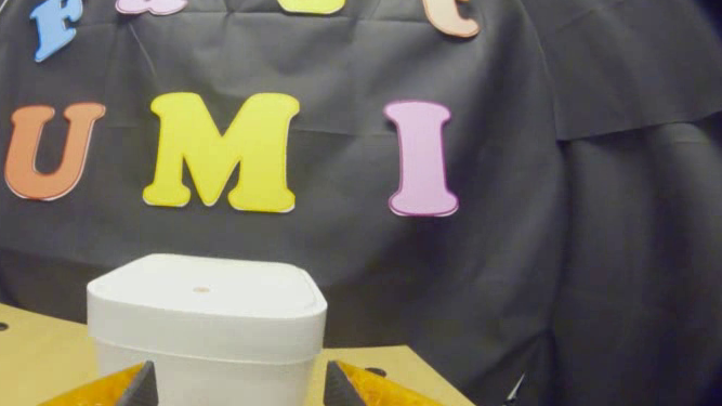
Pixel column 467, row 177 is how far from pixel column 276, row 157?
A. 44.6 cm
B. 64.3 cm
A. 44.6 cm
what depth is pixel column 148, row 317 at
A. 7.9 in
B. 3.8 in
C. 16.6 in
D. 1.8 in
A. 7.9 in
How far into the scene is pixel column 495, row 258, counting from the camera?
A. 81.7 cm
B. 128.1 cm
A. 81.7 cm
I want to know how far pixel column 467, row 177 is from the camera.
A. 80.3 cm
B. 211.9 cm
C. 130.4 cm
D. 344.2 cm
A. 80.3 cm
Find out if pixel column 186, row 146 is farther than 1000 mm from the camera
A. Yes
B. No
B. No
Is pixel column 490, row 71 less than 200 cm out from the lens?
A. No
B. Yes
B. Yes
